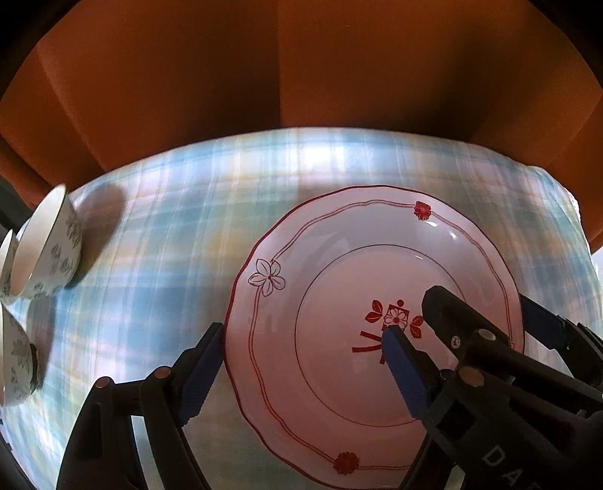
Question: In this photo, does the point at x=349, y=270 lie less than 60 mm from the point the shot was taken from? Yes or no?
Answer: No.

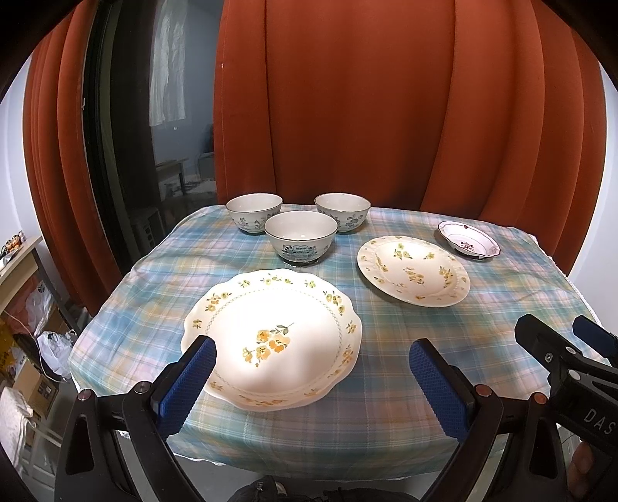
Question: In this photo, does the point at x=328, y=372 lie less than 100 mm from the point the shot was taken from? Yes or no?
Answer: No.

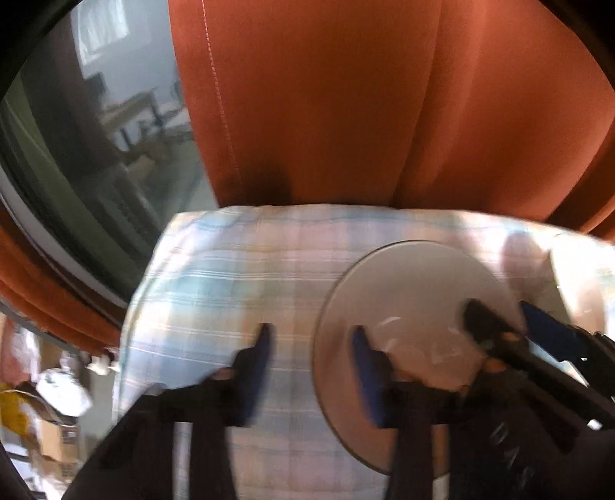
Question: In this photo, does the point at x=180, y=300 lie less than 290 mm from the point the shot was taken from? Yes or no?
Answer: Yes.

